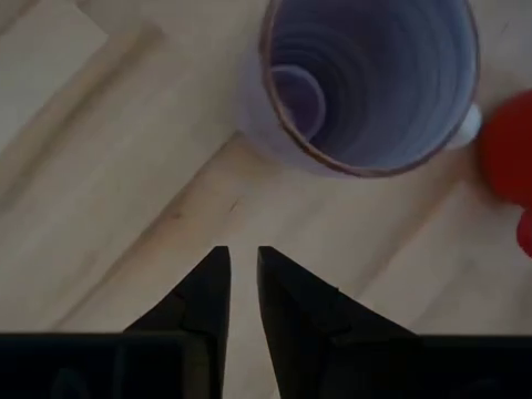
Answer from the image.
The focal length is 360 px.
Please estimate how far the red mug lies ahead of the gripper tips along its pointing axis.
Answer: 12.2cm
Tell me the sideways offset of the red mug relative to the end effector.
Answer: 17.8cm right
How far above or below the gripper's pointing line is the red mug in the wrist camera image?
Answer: 2.1cm up
